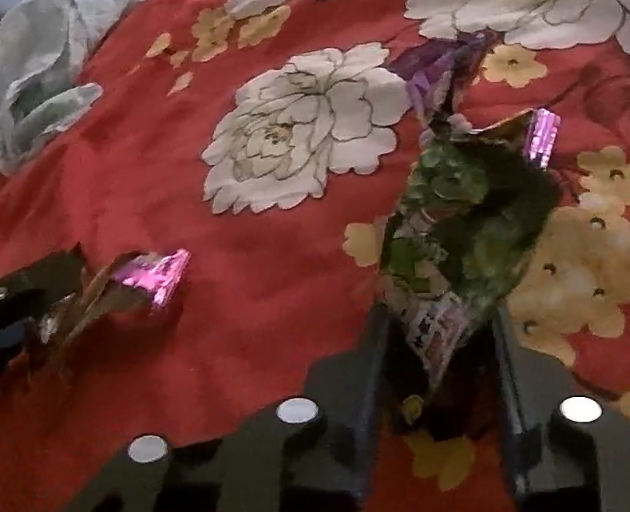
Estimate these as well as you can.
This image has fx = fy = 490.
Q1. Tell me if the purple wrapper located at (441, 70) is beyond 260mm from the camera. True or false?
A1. false

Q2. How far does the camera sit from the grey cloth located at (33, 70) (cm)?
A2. 40cm

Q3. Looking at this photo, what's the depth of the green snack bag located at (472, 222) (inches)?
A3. 4in

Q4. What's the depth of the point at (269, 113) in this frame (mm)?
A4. 230mm

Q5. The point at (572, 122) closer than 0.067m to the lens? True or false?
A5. false

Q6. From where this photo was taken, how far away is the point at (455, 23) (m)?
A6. 0.20m

